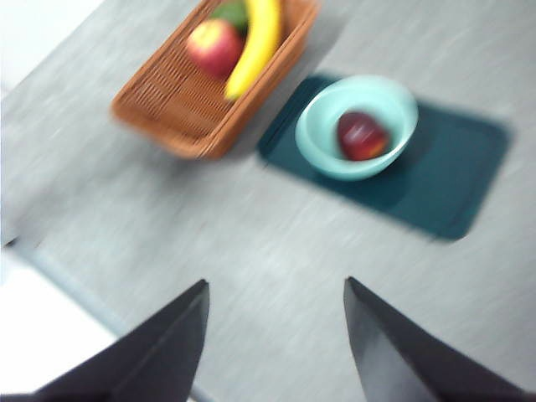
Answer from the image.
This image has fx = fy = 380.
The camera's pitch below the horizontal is 58 degrees.
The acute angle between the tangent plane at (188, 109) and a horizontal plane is 1 degree.
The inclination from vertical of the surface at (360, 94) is 29 degrees.
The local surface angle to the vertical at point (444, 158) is 89 degrees.
